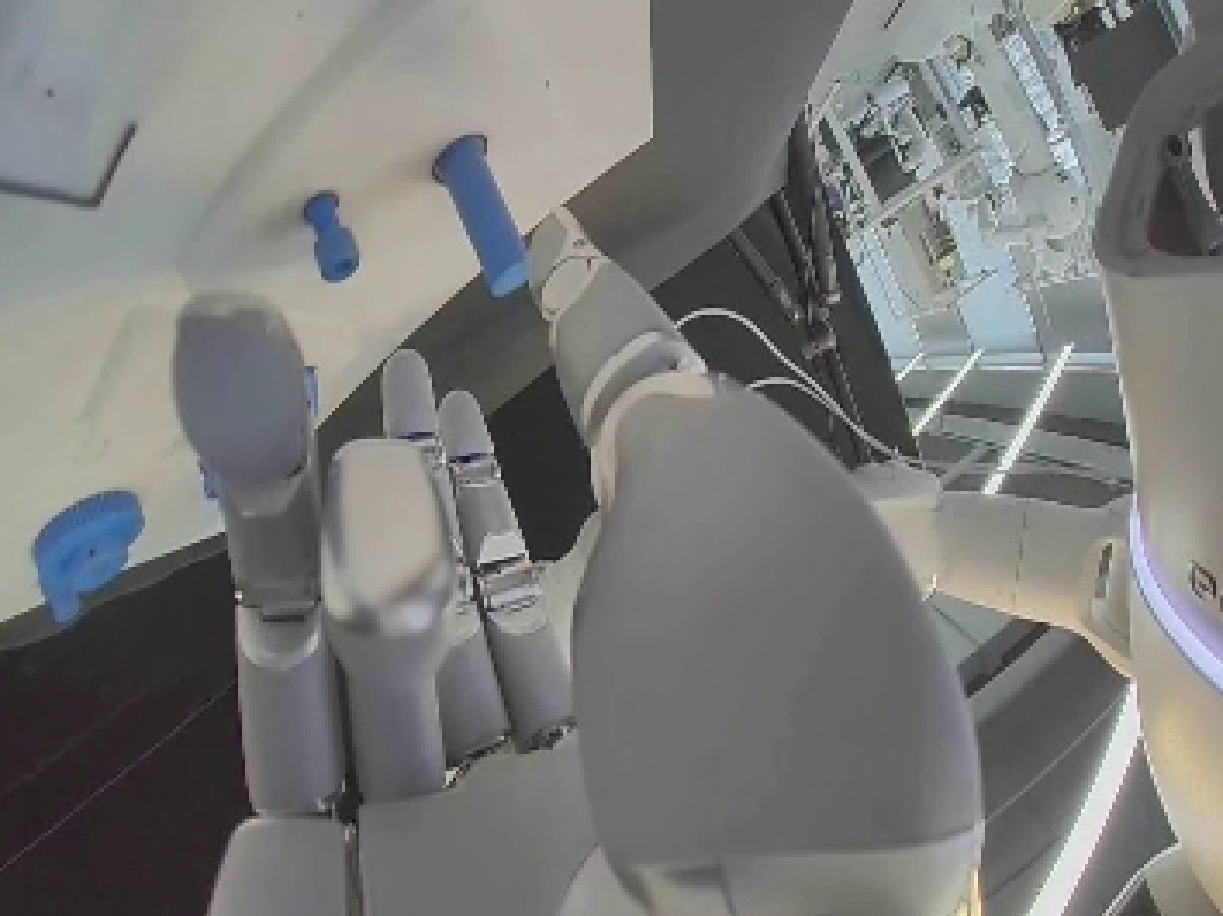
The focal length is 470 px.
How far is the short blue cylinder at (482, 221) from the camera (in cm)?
13.3
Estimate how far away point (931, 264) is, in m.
2.574
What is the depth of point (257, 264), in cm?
12.1
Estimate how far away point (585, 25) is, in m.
0.129
